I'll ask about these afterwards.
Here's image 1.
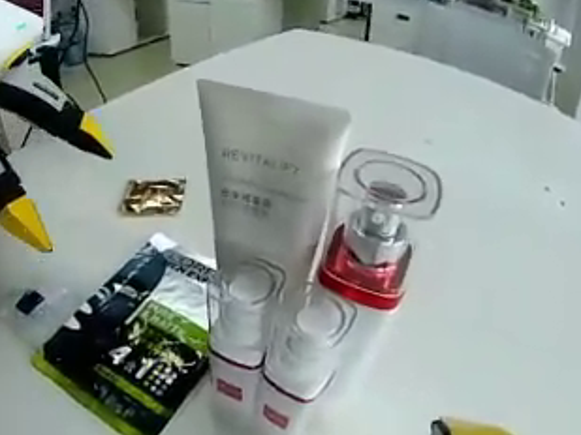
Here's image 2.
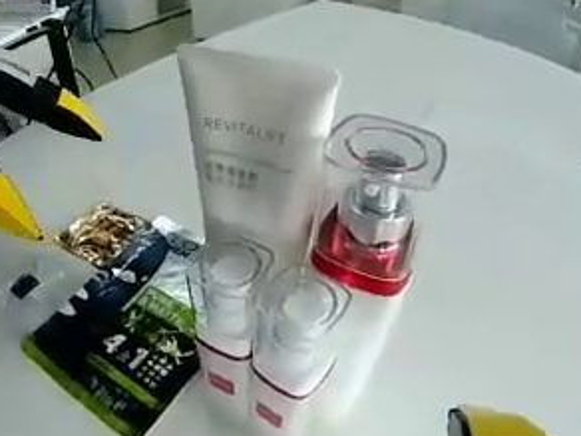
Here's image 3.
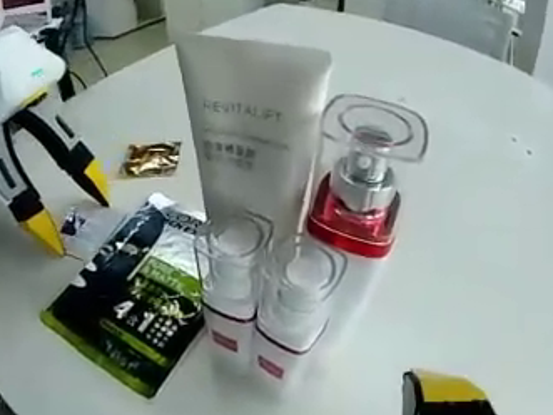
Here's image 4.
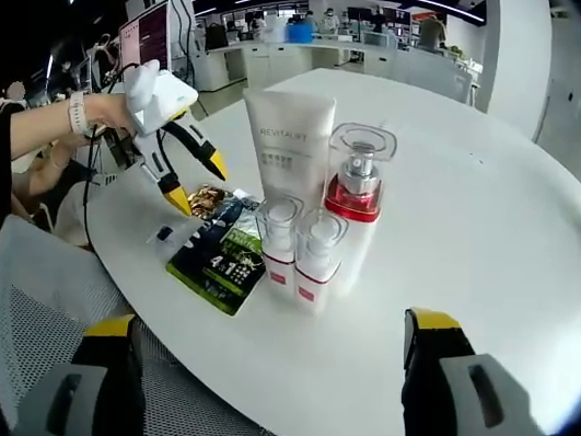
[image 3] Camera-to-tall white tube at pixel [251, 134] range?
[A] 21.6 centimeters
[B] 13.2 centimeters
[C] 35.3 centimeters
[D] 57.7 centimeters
[B]
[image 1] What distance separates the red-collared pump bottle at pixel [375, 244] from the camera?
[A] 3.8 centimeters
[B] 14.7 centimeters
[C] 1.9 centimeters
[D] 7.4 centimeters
[B]
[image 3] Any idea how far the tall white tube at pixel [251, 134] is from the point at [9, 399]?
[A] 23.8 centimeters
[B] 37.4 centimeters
[A]
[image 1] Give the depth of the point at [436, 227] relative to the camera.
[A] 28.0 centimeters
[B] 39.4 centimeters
[B]
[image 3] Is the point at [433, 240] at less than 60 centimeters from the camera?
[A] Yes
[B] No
[A]
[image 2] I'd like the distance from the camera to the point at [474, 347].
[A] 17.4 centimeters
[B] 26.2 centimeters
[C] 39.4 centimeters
[B]
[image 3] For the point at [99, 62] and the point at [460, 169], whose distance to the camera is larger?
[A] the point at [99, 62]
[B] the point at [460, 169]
[A]
